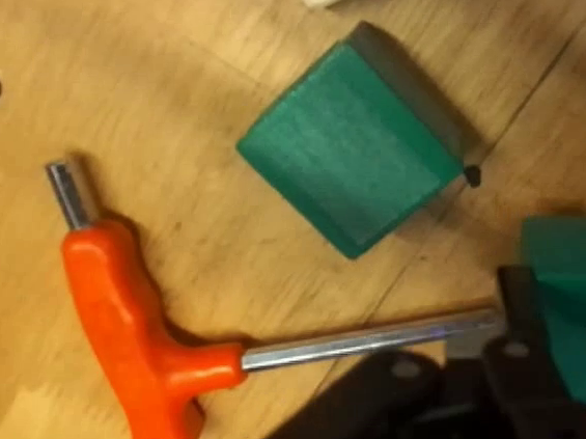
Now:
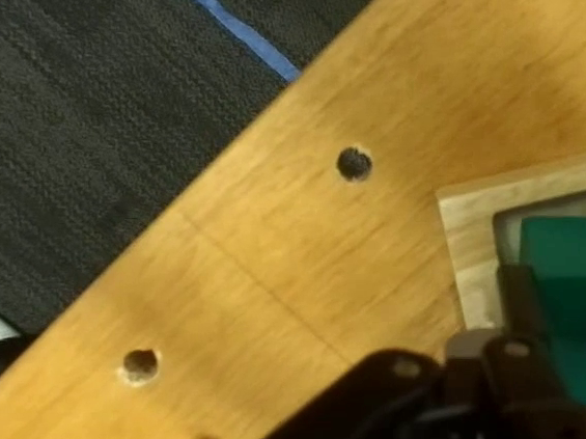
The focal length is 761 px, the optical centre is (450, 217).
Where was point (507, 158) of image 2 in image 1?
out of view
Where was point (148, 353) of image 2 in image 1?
out of view
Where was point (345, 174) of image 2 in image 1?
out of view
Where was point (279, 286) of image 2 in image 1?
out of view
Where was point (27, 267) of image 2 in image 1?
hidden
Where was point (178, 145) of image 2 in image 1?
hidden
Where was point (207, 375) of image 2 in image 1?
[52, 83]
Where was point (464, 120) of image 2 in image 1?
out of view
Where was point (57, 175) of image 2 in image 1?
hidden
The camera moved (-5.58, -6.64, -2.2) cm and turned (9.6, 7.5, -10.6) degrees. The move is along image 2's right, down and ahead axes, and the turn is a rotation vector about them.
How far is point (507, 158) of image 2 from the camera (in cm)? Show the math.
Match in image 1: out of view, so can't triangulate
Depth: about 19.9 cm
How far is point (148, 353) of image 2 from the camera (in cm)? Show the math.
Match in image 1: out of view, so can't triangulate
Depth: about 20.7 cm
